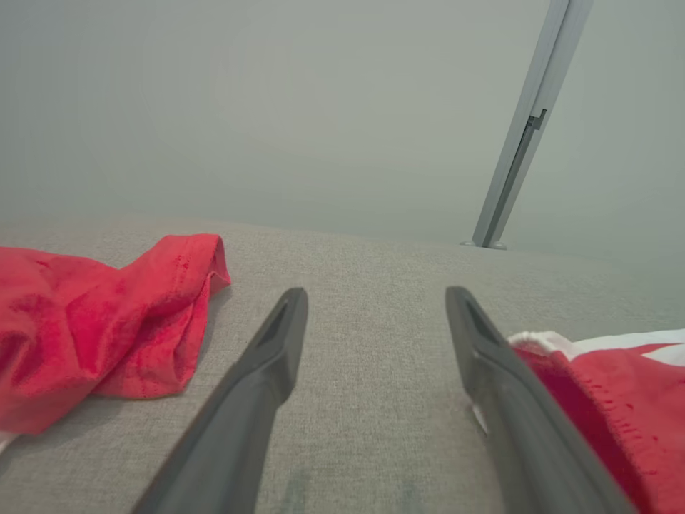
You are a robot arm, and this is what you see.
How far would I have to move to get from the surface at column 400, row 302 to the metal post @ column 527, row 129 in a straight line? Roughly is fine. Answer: 519mm
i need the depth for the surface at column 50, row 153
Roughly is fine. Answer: 618mm
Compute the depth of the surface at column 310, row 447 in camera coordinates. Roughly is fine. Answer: 161mm
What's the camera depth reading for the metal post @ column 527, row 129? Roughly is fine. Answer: 605mm
